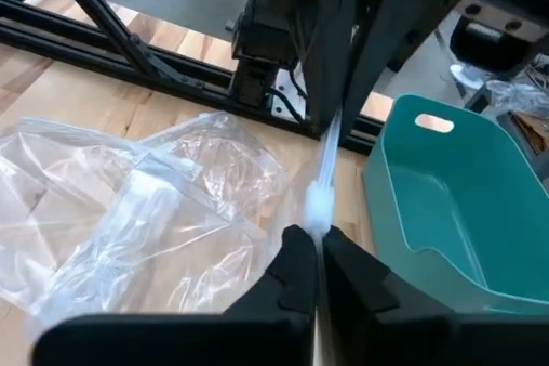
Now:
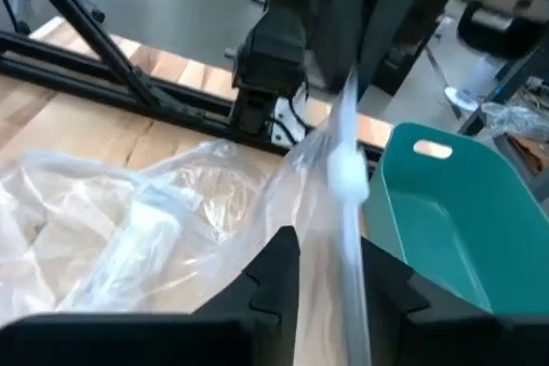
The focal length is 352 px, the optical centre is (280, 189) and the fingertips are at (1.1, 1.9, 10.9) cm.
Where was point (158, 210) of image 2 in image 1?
[157, 179]
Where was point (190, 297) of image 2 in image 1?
[190, 262]
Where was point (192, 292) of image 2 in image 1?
[192, 258]
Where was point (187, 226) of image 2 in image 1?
[186, 195]
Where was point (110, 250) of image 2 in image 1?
[109, 217]
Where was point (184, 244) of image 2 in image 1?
[183, 212]
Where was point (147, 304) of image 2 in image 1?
[147, 268]
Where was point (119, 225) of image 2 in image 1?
[118, 193]
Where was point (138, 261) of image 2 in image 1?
[138, 227]
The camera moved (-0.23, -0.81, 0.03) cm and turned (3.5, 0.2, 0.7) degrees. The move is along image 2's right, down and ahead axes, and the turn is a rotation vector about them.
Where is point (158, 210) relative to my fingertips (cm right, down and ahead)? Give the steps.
Match in image 1: (157, 179)
Lens distortion: small
Without the rotation = (157, 179) rotated by (-3.5, -0.2, -0.7) degrees = (156, 202)
Parallax in y = 202 - 210 = -8 px, too small to triangulate
Estimated depth ≈ 32.0 cm
Right of the camera = (x - centre x) × depth / focal length = (158 - 280) × 32.0 / 352 = -11.1 cm
Down from the camera = (y - centre y) × depth / focal length = (210 - 189) × 32.0 / 352 = 1.9 cm
Offset = (right, down, depth) - fingertips = (-11.1, 1.9, 32.0) - (1.1, 1.9, 10.9) = (-12.2, 0.0, 21.1) cm
Between the fingers? no
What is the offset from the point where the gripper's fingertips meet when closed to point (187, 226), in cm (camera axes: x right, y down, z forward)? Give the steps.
Match in image 1: (186, 195)
Lens distortion: small
Without the rotation = (186, 195) rotated by (-3.5, -0.2, -0.7) degrees = (185, 218)
Parallax in y = 218 - 226 = -8 px, too small to triangulate
Estimated depth ≈ 33.5 cm
Right of the camera = (x - centre x) × depth / focal length = (187 - 280) × 33.5 / 352 = -8.9 cm
Down from the camera = (y - centre y) × depth / focal length = (226 - 189) × 33.5 / 352 = 3.5 cm
Offset = (right, down, depth) - fingertips = (-8.9, 3.5, 33.5) - (1.1, 1.9, 10.9) = (-10.0, 1.6, 22.6) cm
Between the fingers? no
